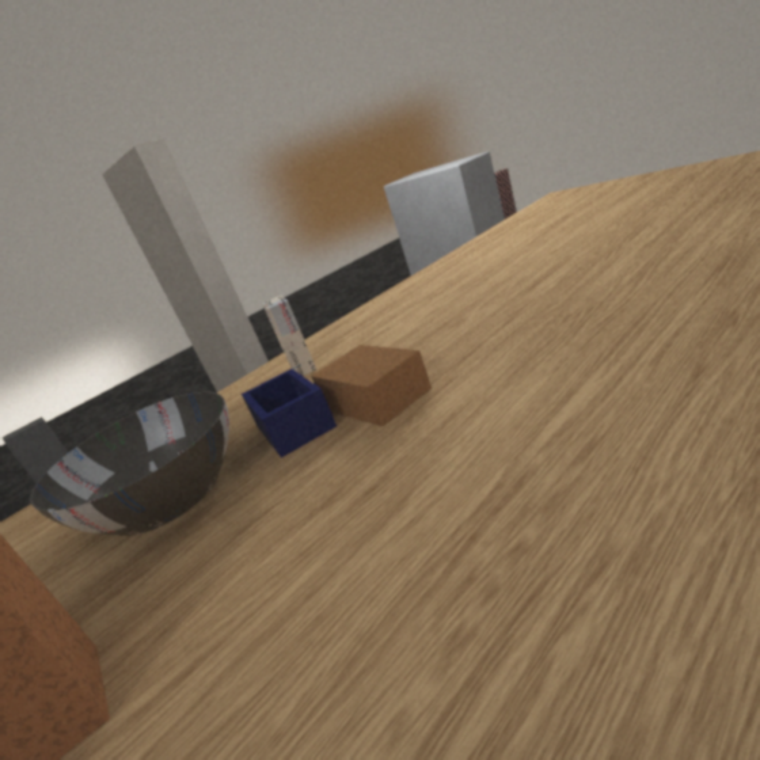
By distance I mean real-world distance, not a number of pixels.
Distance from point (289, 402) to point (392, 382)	9.7 centimeters
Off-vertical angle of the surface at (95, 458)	22 degrees
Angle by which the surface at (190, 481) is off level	60 degrees
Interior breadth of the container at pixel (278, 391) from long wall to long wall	4.6 centimeters
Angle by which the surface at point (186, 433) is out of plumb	34 degrees
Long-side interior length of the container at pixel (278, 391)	7.6 centimeters
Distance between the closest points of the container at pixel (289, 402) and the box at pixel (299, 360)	8.2 centimeters
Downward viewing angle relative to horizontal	23 degrees
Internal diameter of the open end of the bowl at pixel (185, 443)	17.1 centimeters
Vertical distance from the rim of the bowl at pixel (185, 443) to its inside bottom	5.6 centimeters
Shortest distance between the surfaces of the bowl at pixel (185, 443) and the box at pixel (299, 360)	13.2 centimeters
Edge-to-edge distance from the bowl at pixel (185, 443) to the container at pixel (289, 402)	2.2 centimeters
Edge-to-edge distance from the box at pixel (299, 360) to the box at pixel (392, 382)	11.0 centimeters
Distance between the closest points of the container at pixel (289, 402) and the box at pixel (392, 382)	0.5 centimeters
